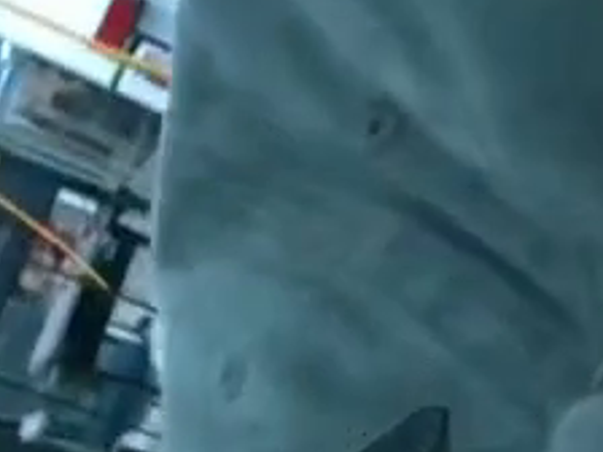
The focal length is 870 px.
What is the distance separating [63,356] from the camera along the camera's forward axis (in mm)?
3081

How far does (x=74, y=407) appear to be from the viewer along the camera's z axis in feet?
10.290

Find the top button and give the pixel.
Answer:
(590, 437)

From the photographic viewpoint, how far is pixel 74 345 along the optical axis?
3.071 m

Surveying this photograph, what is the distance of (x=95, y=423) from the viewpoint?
10.345 ft
